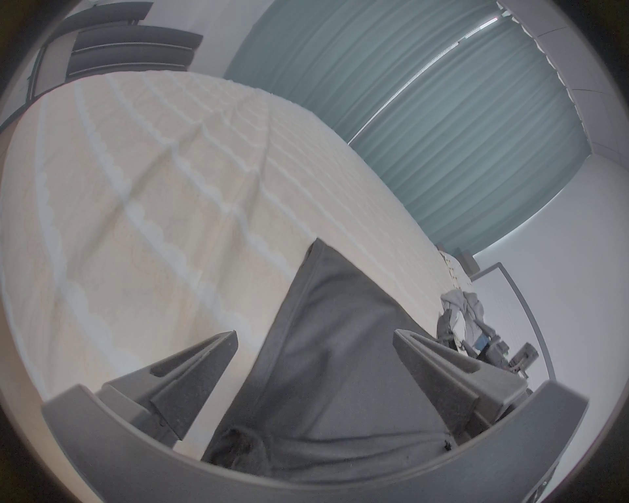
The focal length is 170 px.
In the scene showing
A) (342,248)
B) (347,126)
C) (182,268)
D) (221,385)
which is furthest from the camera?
(347,126)

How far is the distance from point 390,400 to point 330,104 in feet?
5.833

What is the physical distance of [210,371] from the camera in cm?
6.3

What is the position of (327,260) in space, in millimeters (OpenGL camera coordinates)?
(18, -10, -204)

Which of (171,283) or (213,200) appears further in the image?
(213,200)

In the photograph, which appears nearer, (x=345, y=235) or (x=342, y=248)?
(x=342, y=248)

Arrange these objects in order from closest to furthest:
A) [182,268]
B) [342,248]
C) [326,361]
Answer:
[182,268] < [326,361] < [342,248]

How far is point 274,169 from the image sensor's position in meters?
0.265

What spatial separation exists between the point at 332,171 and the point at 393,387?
1.583ft

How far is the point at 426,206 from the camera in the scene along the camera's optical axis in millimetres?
1395

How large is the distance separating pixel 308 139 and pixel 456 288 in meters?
1.256

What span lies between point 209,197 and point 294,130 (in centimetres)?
43.6

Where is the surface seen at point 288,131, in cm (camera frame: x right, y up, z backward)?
(-7.0, 34.3, -41.8)

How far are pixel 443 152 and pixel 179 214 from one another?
1.754 m

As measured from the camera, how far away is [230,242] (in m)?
0.147

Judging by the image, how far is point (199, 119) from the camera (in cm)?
20.3

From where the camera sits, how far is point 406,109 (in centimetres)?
101.1

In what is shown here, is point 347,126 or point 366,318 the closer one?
point 366,318

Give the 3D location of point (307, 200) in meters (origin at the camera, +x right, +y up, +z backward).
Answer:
(-0.010, 0.087, -0.277)

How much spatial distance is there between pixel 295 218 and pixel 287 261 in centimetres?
7.4

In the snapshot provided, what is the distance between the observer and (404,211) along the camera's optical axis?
995 millimetres

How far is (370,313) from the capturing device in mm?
214

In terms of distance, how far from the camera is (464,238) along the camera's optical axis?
141.7cm
